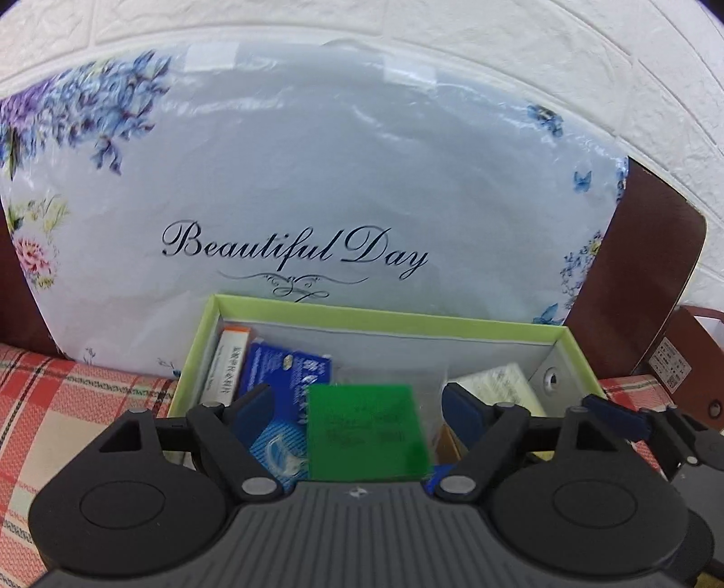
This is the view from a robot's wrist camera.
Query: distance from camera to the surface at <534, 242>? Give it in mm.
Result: About 212 millimetres.
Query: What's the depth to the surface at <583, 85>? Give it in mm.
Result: Its depth is about 162 millimetres.
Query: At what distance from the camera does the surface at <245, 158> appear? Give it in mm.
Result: Estimated at 164 millimetres.
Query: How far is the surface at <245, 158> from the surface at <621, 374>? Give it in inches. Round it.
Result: Roughly 19 inches in a straight line.
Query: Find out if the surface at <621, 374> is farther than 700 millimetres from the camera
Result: No.
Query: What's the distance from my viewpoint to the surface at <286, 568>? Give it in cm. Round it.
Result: Close to 4 centimetres.
